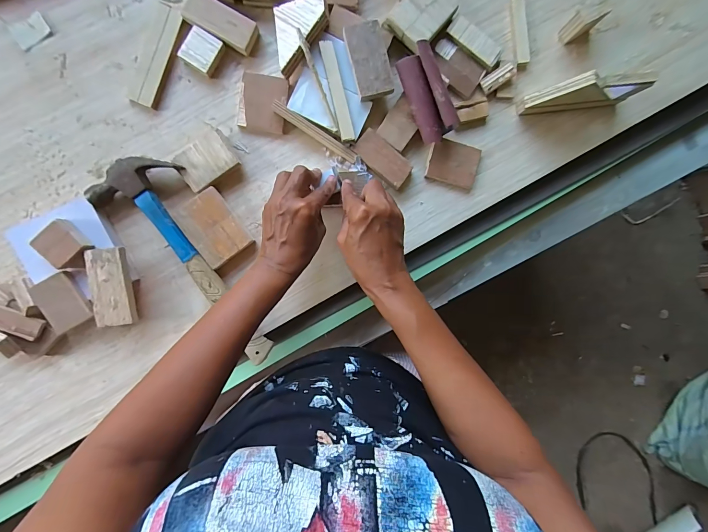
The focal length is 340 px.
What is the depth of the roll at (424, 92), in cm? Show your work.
Edges: (417, 42), (452, 130)
Actual size: about 11.2 cm
Size in the image = sqrt((452 - 417)^2 + (130 - 42)^2) = 95 px
Distance = focal length * actual size / size in the image = 340 * 11.2 / 95 = 40.1 cm
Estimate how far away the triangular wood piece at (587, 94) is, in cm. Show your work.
Edges: (521, 98), (655, 82)
Actual size: about 16.2 cm
Size in the image = sqrt((655 - 521)^2 + (98 - 82)^2) = 135 px
Distance = focal length * actual size / size in the image = 340 * 16.2 / 135 = 40.8 cm
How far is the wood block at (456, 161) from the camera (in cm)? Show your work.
Edges: (427, 156), (476, 171)
Actual size: about 6.6 cm
Size in the image = sqrt((476 - 427)^2 + (171 - 156)^2) = 51 px
Distance = focal length * actual size / size in the image = 340 * 6.6 / 51 = 44.0 cm
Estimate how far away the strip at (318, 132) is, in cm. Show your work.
Edges: (272, 104), (355, 159)
Actual size: about 12.1 cm
Size in the image = sqrt((355 - 272)^2 + (159 - 104)^2) = 100 px
Distance = focal length * actual size / size in the image = 340 * 12.1 / 100 = 41.1 cm
